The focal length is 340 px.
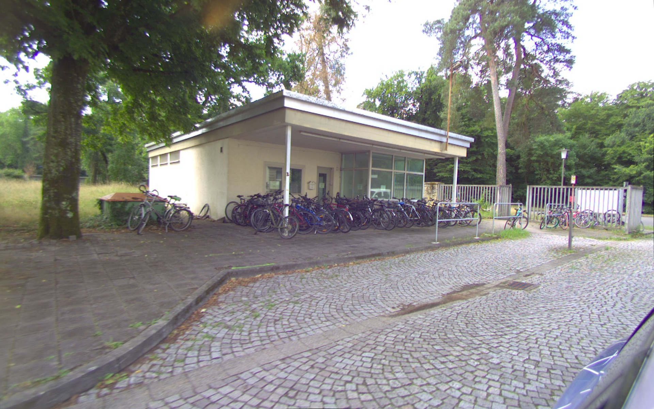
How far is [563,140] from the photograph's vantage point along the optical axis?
4771 cm

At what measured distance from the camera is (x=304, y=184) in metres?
14.4

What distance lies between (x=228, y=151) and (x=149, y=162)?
43.6ft

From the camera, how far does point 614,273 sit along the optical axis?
7.13 metres

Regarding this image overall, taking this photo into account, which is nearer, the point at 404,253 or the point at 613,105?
the point at 404,253

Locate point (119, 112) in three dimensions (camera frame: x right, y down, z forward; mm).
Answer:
(-8182, -3408, 13580)

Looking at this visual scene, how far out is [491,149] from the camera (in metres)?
45.9

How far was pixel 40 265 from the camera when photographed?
5264 millimetres

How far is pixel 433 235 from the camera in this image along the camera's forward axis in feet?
36.0

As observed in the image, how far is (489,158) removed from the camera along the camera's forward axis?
182 ft

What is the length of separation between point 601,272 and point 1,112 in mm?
16764

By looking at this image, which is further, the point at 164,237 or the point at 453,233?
the point at 453,233

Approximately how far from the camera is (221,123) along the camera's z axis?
40.7ft

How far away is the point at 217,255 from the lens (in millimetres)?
6651

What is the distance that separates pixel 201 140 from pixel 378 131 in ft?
25.1

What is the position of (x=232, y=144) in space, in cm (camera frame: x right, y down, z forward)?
(-330, -199, 1239)

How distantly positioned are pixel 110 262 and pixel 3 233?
3579 millimetres

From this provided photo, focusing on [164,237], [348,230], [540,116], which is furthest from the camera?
[540,116]

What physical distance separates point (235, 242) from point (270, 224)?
167cm

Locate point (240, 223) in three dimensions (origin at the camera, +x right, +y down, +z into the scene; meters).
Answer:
(-2.77, 0.73, 11.41)

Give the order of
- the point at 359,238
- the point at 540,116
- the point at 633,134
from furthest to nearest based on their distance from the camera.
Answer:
the point at 633,134, the point at 540,116, the point at 359,238

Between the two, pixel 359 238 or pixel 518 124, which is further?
pixel 518 124

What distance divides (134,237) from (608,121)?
6811 centimetres
